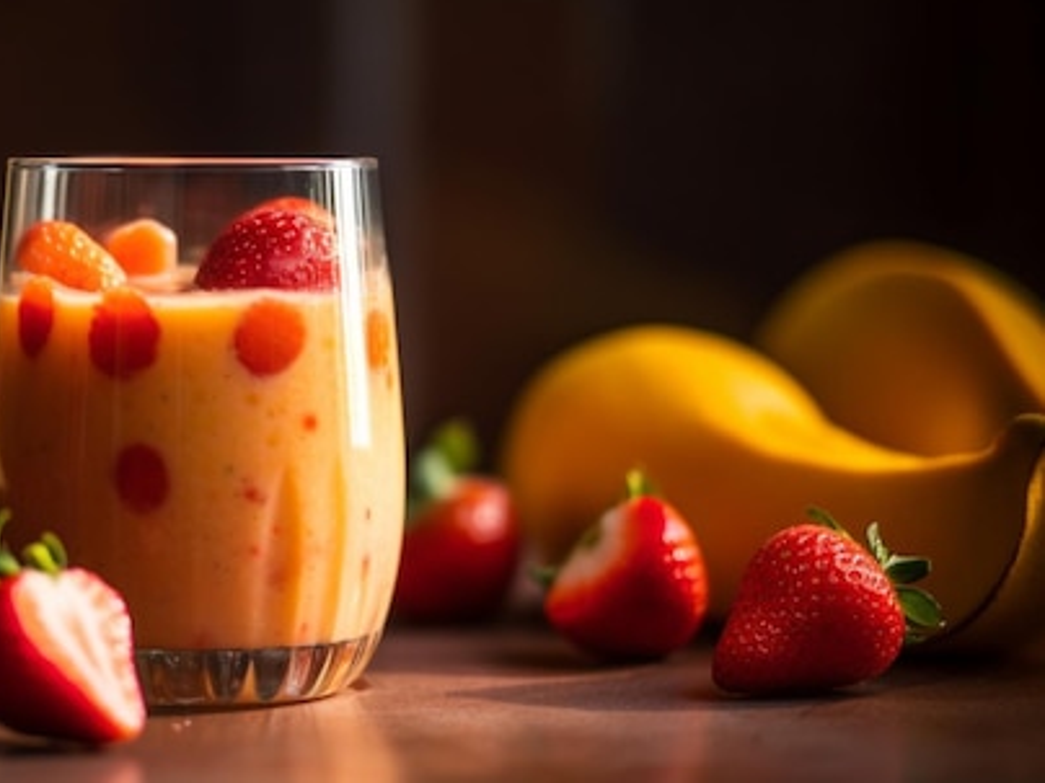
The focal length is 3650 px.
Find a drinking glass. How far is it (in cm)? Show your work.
Location: (208, 407)
Edge pixels: (140, 158), (280, 701)
Apparent size = √((280 - 140)² + (701 - 158)²) = 561 px
Actual size ≈ 10.4 cm
Depth = focal length · actual size / apparent size = 3650 · 10.4 / 561 = 67.7 cm
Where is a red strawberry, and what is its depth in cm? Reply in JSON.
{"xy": [50, 647], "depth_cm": 63.5}
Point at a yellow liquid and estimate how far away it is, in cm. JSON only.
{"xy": [226, 463], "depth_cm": 66.9}
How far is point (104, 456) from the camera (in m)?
0.672
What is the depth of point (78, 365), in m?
0.674
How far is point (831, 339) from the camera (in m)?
0.818
